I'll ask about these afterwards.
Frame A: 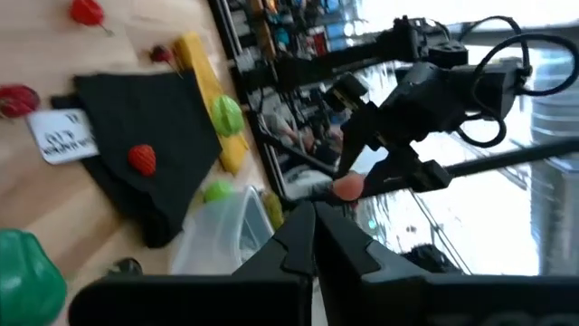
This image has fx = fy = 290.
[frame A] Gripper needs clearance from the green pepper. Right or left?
Right.
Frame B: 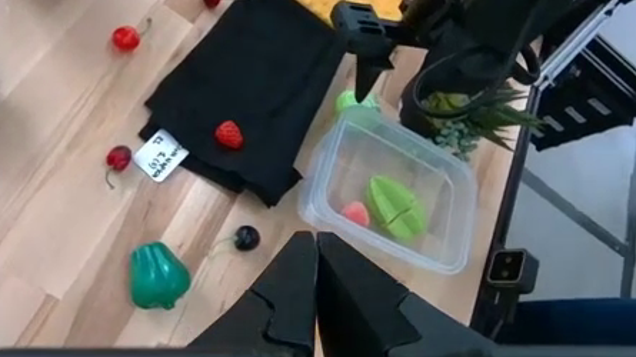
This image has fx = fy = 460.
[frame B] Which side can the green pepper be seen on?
Left.
